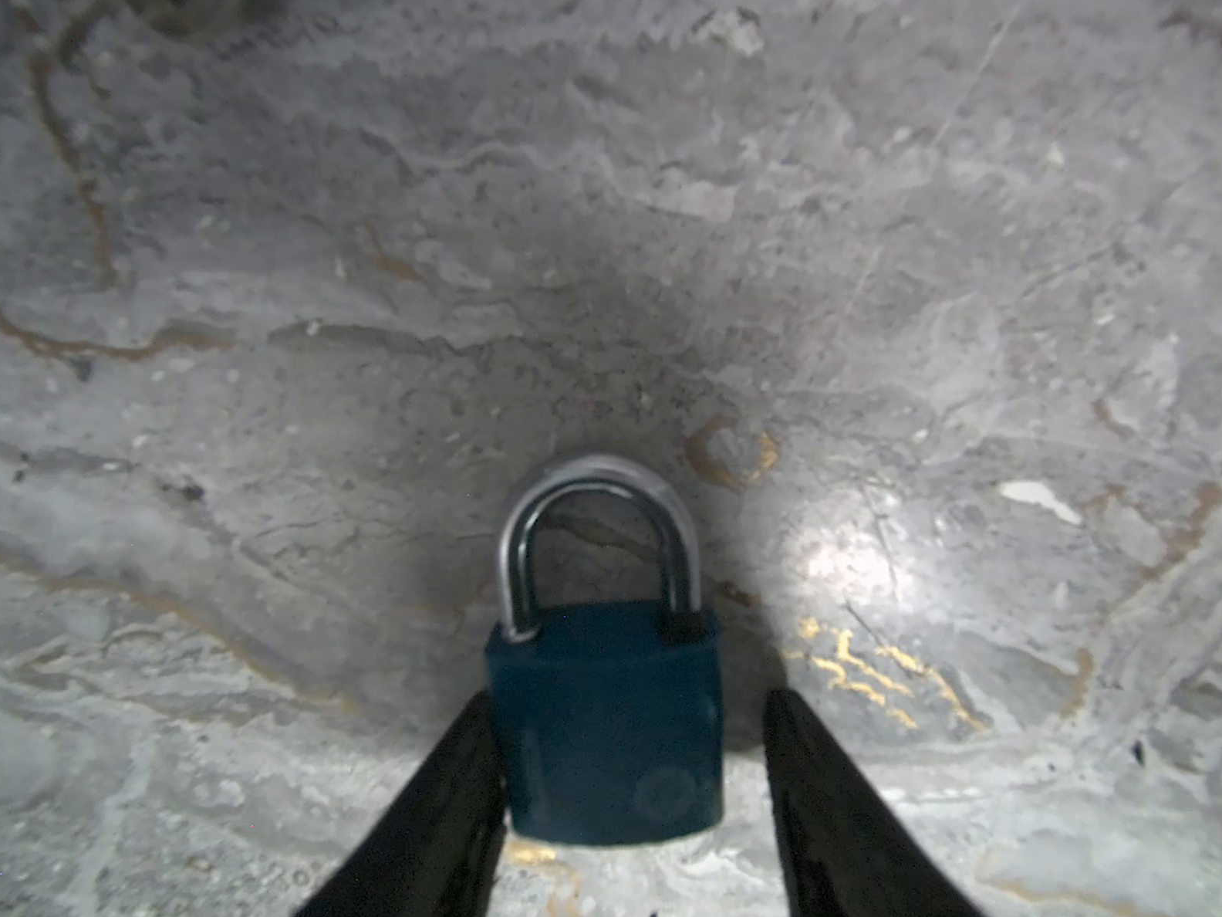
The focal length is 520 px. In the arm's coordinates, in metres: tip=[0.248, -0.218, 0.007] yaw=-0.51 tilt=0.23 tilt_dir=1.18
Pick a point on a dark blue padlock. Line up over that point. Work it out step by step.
Dark blue padlock: pixel (605, 721)
Spot straight below the gripper: (632, 731)
Error right in the image ~ -0.005 m
Error up in the image ~ 0.012 m
Image right, in the arm's axes = (cos(yaw), sin(yaw)) = (cos(-0.51), sin(-0.51)) = (0.873, -0.488)
Image up, in the arm's axes = (-sin(yaw), cos(yaw)) = (0.488, 0.873)
Move = error right * image right + error up * image up = -0.005 * (0.873, -0.488) + 0.012 * (0.488, 0.873) = (0.001, 0.013) m
Target = tip + move = (0.248, -0.218) + (0.001, 0.013) = (0.249, -0.205) m
Length of the move = sqrt(0.001**2 + 0.013**2) = 0.013 m
Lined up before the move (within 0.02 m)? 0.013 < 0.02, so yes
